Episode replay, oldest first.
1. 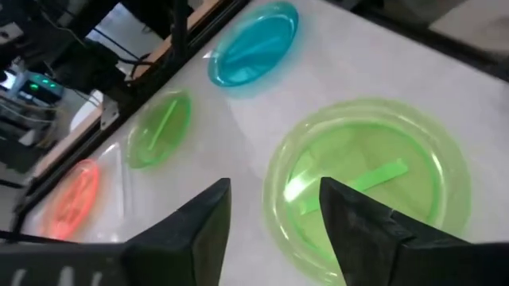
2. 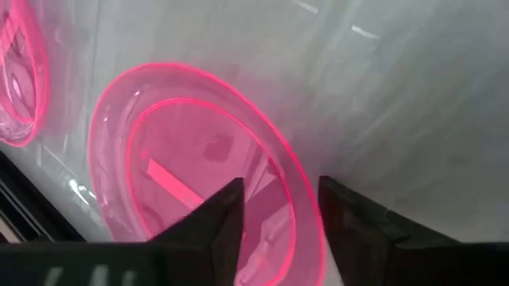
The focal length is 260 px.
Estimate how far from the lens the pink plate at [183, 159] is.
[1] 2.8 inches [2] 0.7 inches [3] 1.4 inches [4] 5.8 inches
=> 4
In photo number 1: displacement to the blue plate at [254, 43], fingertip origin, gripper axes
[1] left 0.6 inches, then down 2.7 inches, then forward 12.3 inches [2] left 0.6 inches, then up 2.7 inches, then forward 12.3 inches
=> 2
